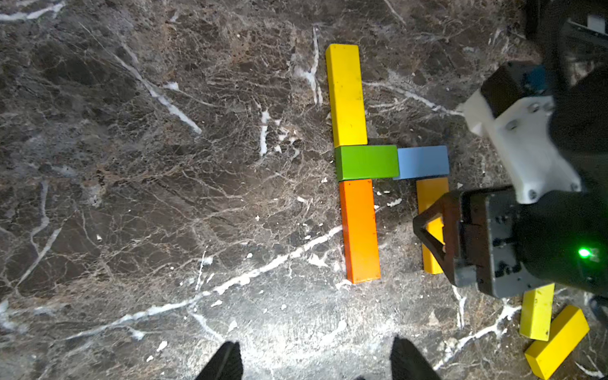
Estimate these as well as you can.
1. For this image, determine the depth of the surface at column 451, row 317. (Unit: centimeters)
Roughly 29.7 cm.
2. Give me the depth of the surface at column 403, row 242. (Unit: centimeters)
It's roughly 28.6 cm from the lens.
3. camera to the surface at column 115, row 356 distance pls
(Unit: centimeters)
That's 21.6 cm.
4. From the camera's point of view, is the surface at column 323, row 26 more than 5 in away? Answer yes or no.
yes
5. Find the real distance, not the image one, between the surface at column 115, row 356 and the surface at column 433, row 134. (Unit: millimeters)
Close to 347 mm.
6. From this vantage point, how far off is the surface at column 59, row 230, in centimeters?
Maybe 21.2 cm.
